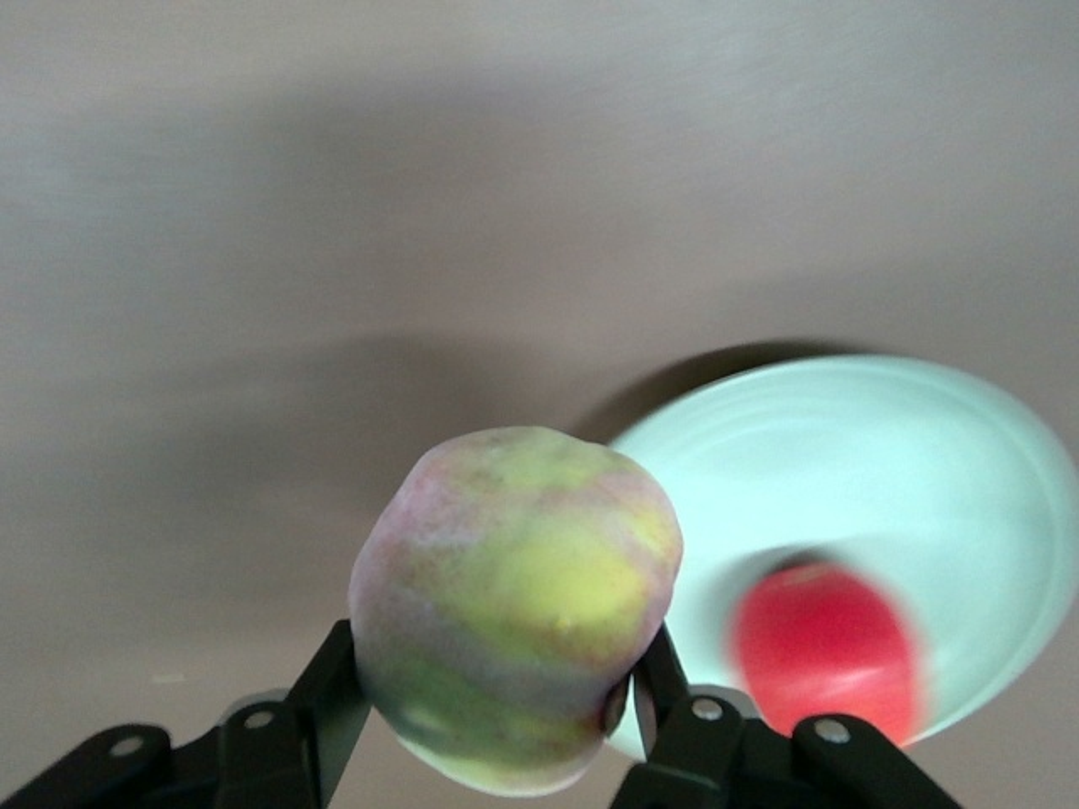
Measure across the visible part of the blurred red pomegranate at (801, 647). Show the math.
Real size ~ 7.0 cm
Opposite edges: (731, 640), (917, 659)
Size in pixels = sqrt((917 - 731)**2 + (659 - 640)**2) = 187 px
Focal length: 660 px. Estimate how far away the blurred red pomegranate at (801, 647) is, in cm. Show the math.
Distance from the camera = focal length * real size / size in pixels = 660 * 7.0 / 187 = 24.7 cm
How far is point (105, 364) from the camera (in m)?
0.26
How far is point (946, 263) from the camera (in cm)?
23.9
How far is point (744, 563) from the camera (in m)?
0.29
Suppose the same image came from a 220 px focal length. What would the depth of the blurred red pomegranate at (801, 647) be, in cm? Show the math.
Distance from the camera = focal length * real size / size in pixels = 220 * 7.0 / 187 = 8.2 cm
